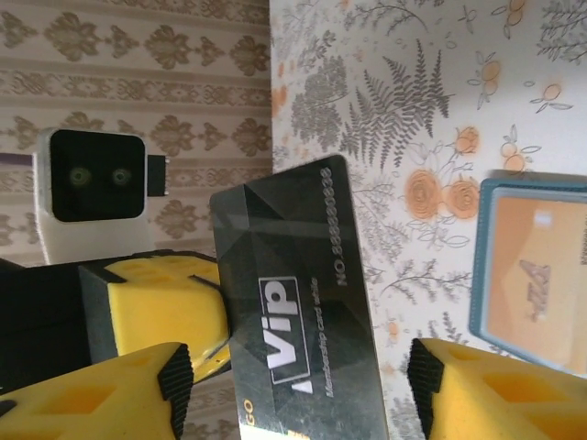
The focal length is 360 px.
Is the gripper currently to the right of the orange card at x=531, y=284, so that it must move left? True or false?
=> false
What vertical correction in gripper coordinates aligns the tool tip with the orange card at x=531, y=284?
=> 1.7 in down
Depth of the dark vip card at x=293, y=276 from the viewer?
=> 3.6 in
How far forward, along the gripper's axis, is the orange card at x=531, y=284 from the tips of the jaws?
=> 3.6 in
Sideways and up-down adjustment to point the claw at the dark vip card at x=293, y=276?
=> 0.1 in to the left, 0.8 in up
